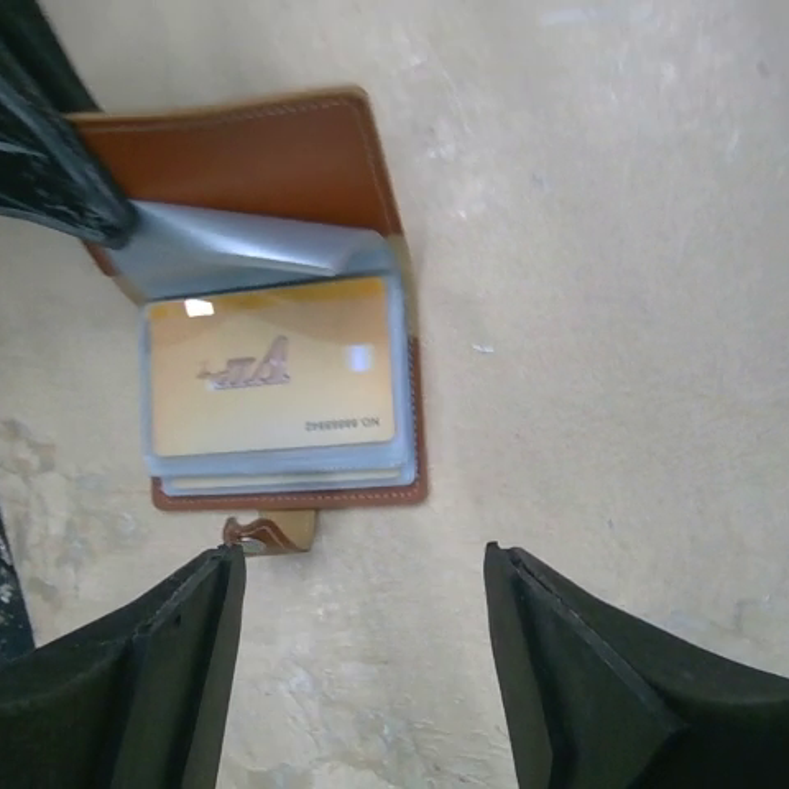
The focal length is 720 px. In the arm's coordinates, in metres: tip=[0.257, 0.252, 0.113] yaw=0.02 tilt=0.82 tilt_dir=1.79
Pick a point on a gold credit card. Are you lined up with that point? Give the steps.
Gold credit card: pixel (267, 357)
Spot straight below the gripper: (428, 524)
Error right in the picture ≈ -0.052 m
Error up in the picture ≈ 0.057 m
Picture right, in the arm's axes = (cos(yaw), sin(yaw)) = (cos(0.02), sin(0.02)) = (1.000, 0.020)
Picture up, in the arm's axes = (-sin(yaw), cos(yaw)) = (-0.020, 1.000)
Move = error right * picture right + error up * picture up = -0.052 * (1.000, 0.020) + 0.057 * (-0.020, 1.000) = (-0.053, 0.056) m
Target = tip + move = (0.257, 0.252) + (-0.053, 0.056) = (0.204, 0.308) m
Distance to move = sqrt((-0.053)^2 + 0.056^2) = 0.077 m
Lined up (within 0.02 m)? 0.077 >= 0.02, so no
